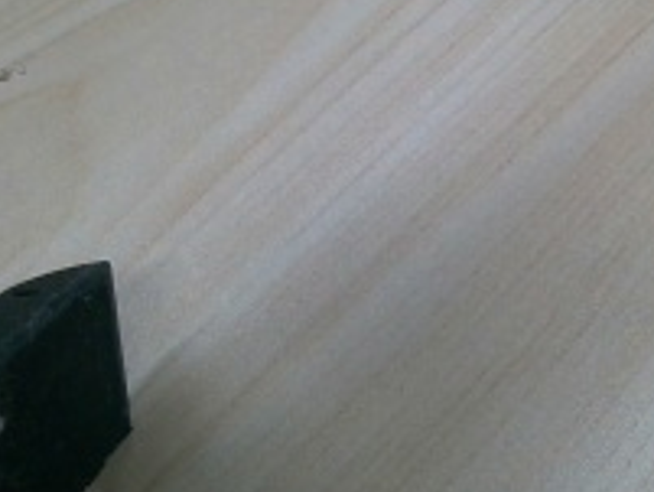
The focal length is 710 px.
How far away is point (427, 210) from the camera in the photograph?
135 millimetres

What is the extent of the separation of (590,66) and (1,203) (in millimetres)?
124

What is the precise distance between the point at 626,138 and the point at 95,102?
0.363ft

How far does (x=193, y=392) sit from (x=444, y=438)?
0.044 m

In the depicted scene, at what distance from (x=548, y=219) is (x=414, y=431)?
0.047m

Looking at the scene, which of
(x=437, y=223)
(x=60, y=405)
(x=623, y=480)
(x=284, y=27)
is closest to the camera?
(x=60, y=405)

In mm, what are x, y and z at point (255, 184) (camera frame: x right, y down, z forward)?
(-14, -12, 141)

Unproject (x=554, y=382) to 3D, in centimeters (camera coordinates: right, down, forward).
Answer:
(4.0, 2.4, 11.9)

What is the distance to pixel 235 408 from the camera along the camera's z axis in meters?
0.123

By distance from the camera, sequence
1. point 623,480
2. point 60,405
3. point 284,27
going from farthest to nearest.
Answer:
point 284,27
point 623,480
point 60,405

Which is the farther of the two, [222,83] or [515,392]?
[222,83]

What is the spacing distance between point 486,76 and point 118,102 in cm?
7.8

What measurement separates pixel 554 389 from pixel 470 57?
73 mm

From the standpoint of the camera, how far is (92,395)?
0.289 feet

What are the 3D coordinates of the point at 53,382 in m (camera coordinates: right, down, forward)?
(-0.029, 0.015, 0.079)

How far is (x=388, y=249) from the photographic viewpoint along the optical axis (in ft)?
0.434

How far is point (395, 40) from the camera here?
152 millimetres

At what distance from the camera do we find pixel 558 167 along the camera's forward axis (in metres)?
0.135

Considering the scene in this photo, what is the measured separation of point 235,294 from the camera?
0.433ft

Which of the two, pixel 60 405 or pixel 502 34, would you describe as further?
pixel 502 34

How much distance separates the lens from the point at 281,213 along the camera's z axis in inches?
5.43

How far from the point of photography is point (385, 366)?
0.123m
